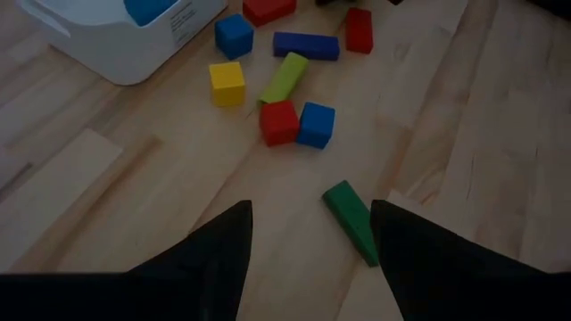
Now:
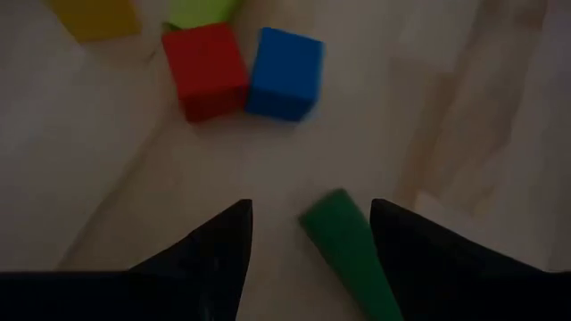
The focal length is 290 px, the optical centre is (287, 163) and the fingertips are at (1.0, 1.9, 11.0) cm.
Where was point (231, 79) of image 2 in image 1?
[292, 125]
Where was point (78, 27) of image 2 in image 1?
[220, 101]
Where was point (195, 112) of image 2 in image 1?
[272, 141]
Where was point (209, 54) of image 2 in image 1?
[282, 114]
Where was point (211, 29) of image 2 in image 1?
[281, 103]
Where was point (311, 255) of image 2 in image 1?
[328, 216]
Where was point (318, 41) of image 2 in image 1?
[333, 108]
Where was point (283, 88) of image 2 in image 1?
[316, 129]
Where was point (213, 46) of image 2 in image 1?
[284, 110]
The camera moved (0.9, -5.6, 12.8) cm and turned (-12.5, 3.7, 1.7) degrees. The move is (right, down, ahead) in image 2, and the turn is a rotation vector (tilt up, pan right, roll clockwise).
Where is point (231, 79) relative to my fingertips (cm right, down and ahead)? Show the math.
In image 1: (292, 125)
Lens distortion: small
Without the rotation = (292, 125) rotated by (12.5, -3.7, -1.7) degrees = (271, 58)
Shift in x = 271 - 231 = 40 px
Pixels from centre = 271 - 287 = -16 px
Depth = (focal length · move right - pixels from centre · move ahead) / shift = (290 · 0.9 - (-16) · 12.8) / 40 = (261 - (-204.8)) / 40 = 465.8 / 40 = 11.6 cm
Right of the camera = (x - centre x) · depth / focal length = (231 - 287) · 11.6 / 290 = -2.2 cm
Down from the camera = (y - centre y) · depth / focal length = (79 - 163) · 11.6 / 290 = -3.4 cm
From the fingertips = (right, down, depth) - fingertips = (-2.2, -3.4, 11.6) - (1.0, 1.9, 11.0) = (-3.2, -5.3, 0.6) cm
Between the fingers? no
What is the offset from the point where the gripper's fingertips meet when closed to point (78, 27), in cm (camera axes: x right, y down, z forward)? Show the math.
In image 1: (220, 101)
Lens distortion: small
Without the rotation = (220, 101) rotated by (12.5, -3.7, -1.7) degrees = (191, 31)
Shift in x = 191 - 78 = 113 px
Pixels from centre = 191 - 287 = -96 px
Depth = (focal length · move right - pixels from centre · move ahead) / shift = (290 · 0.9 - (-96) · 12.8) / 113 = (261 - (-1228.8)) / 113 = 1489.8 / 113 = 13.2 cm
Right of the camera ≈ -9.7 cm
Down from the camera ≈ -6.3 cm
From the fingertips = (right, down, depth) - fingertips = (-9.7, -6.3, 13.2) - (1.0, 1.9, 11.0) = (-10.7, -8.2, 2.2) cm
Between the fingers? no
